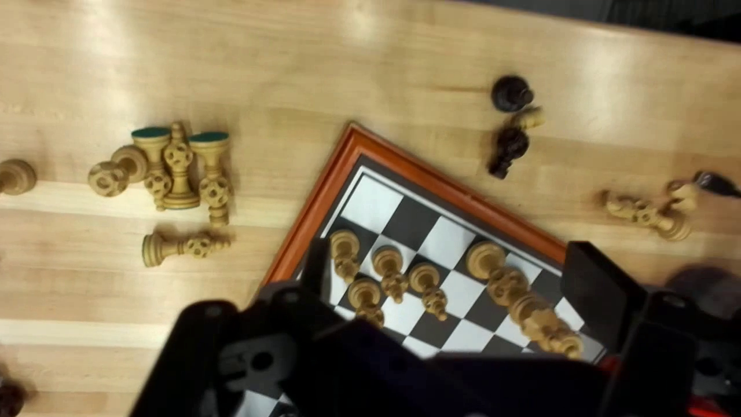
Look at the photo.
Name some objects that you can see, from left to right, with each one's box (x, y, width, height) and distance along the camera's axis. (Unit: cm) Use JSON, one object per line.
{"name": "light wooden chess piece", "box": [88, 145, 60, 52], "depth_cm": 34.1}
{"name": "light wooden chess piece", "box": [131, 127, 42, 84], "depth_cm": 32.7}
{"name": "light wooden chess piece", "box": [142, 233, 88, 34], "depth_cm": 35.2}
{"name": "light wooden chess piece", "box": [163, 122, 37, 88], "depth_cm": 33.4}
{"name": "light wooden chess piece", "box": [190, 132, 43, 96], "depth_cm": 34.8}
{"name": "chess board", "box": [239, 124, 365, 293], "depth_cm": 36.5}
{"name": "light wooden chess piece", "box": [372, 246, 37, 57], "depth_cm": 37.7}
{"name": "light wooden chess piece", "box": [409, 263, 38, 58], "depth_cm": 38.5}
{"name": "light wooden chess piece", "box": [466, 242, 118, 117], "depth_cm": 33.3}
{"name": "dark wooden chess piece", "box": [489, 128, 40, 52], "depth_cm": 36.4}
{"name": "dark wooden chess piece", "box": [491, 76, 43, 36], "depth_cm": 36.1}
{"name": "light wooden chess piece", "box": [510, 107, 35, 23], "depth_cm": 36.8}
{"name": "light wooden chess piece", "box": [604, 192, 87, 49], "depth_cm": 41.1}
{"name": "light wooden chess piece", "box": [667, 181, 32, 33], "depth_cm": 41.4}
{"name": "dark wooden chess piece", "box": [694, 171, 47, 27], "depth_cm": 41.7}

